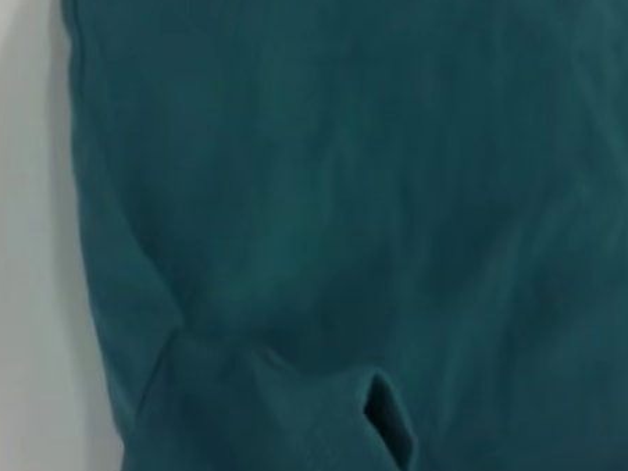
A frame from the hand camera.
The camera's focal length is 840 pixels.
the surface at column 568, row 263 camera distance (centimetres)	34
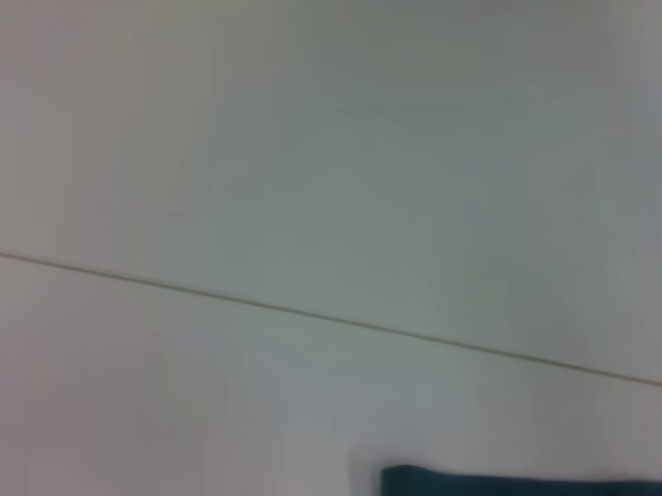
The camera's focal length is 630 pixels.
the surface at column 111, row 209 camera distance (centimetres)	33
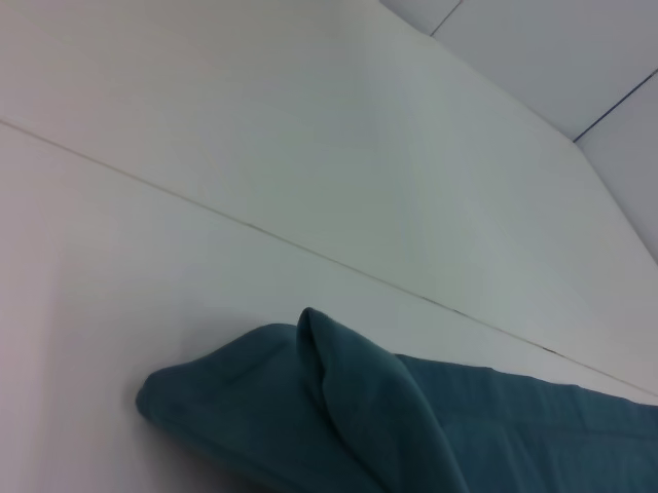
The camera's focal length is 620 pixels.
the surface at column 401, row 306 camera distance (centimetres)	41
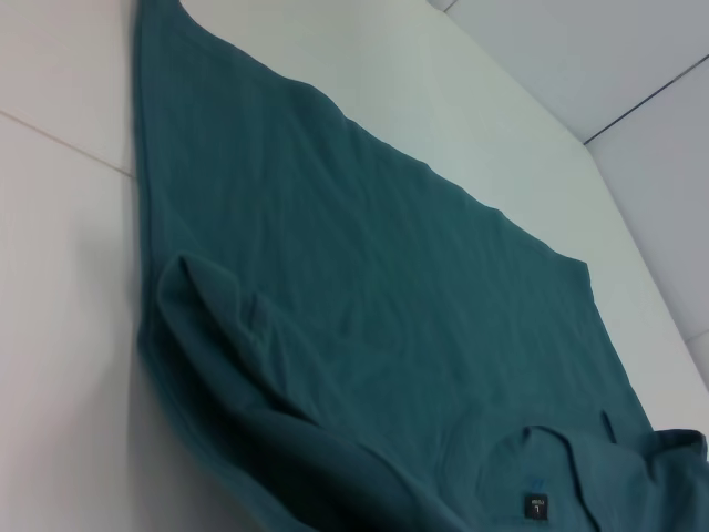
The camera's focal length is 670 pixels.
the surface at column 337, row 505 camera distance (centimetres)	28
